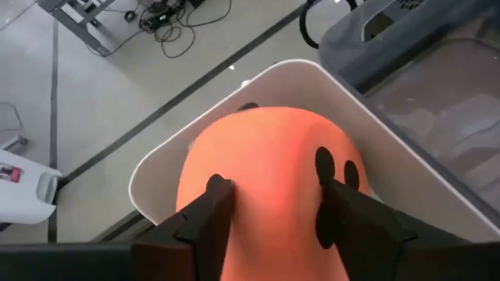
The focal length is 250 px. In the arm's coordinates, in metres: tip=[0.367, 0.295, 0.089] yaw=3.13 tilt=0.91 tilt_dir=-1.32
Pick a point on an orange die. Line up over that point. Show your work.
Orange die: pixel (266, 179)
Going straight down, the gripper lands at: (275, 186)
Offset right in the image ≈ 0.000 m
Offset up in the image ≈ -0.002 m
Image right, in the arm's axes = (cos(yaw), sin(yaw)) = (cos(3.13), sin(3.13)) = (-1.000, 0.012)
Image up, in the arm's axes = (-sin(yaw), cos(yaw)) = (-0.012, -1.000)
Move = offset right × image right + offset up × image up = 0.000 × (-1.000, 0.012) + (-0.002) × (-0.012, -1.000) = (0.000, 0.002) m
Goal = tip + move = (0.367, 0.295) + (0.000, 0.002) = (0.367, 0.297) m
Distance to move = √(0.000² + 0.002²) = 0.002 m
Already lined up (within 0.02 m)? 0.002 < 0.02, so yes
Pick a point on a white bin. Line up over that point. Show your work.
White bin: pixel (156, 168)
Going straight down, the gripper lands at: (275, 186)
Offset right in the image ≈ -0.077 m
Offset up in the image ≈ 0.026 m
Image right, in the arm's axes = (cos(yaw), sin(yaw)) = (cos(3.13), sin(3.13)) = (-1.000, 0.012)
Image up, in the arm's axes = (-sin(yaw), cos(yaw)) = (-0.012, -1.000)
Move = offset right × image right + offset up × image up = -0.077 × (-1.000, 0.012) + 0.026 × (-0.012, -1.000) = (0.077, -0.027) m
Goal = tip + move = (0.367, 0.295) + (0.077, -0.027) = (0.444, 0.268) m
Distance to move = √(0.077² + (-0.027)²) = 0.082 m
Already lined up (within 0.02 m)? 0.082 ≥ 0.02, so no
